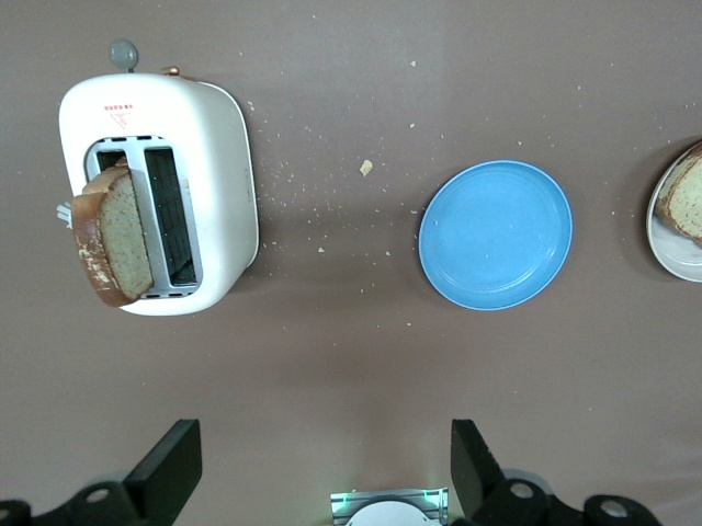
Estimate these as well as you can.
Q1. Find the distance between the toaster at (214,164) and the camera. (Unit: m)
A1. 0.388 m

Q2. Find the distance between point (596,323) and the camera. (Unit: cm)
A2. 61.3 cm

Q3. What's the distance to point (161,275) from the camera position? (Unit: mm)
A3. 407 mm

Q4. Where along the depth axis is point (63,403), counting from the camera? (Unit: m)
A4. 0.634 m

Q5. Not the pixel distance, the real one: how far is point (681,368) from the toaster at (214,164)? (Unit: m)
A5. 0.718 m

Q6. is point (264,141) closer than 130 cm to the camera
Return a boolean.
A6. true

